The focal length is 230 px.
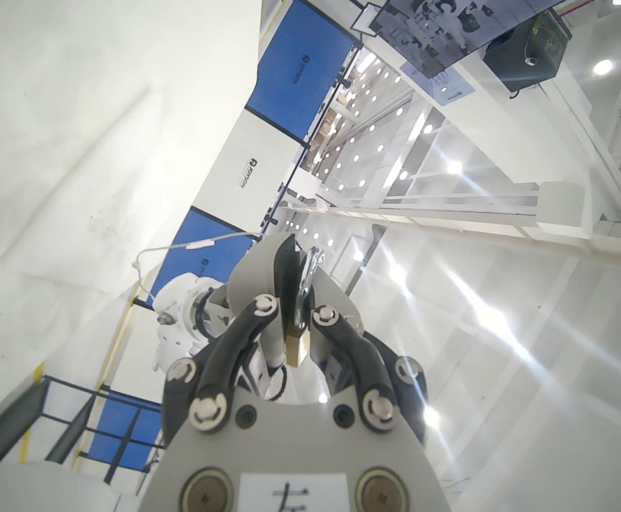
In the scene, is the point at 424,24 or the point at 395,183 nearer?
the point at 424,24

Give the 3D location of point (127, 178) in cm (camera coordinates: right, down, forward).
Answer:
(-20.1, -9.0, 26.0)

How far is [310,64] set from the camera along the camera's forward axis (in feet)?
9.609

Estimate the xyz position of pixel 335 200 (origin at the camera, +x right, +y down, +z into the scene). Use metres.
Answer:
(1.209, -1.970, 8.211)

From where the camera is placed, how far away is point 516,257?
16.721ft

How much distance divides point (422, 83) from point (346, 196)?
5.324 meters

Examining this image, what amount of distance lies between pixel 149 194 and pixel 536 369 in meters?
6.982

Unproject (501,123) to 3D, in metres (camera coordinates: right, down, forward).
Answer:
(2.761, -1.825, 2.996)

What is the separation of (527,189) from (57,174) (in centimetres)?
722.6

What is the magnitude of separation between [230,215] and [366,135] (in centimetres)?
682.4

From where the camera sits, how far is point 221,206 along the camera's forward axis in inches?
123.78

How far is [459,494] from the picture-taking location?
4948mm

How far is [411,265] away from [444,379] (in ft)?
10.205

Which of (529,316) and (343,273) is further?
(343,273)

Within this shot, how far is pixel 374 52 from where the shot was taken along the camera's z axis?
116.83 inches

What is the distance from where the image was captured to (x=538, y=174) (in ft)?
11.560

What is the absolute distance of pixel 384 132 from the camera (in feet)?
23.926

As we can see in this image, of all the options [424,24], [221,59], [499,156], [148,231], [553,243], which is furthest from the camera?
[553,243]

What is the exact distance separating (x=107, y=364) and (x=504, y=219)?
822.4 cm

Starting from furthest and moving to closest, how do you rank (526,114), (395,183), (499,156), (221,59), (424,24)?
(395,183) → (499,156) → (526,114) → (424,24) → (221,59)

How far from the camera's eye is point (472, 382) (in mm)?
5260

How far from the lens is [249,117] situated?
297.0 cm

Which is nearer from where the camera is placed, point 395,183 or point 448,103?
point 448,103
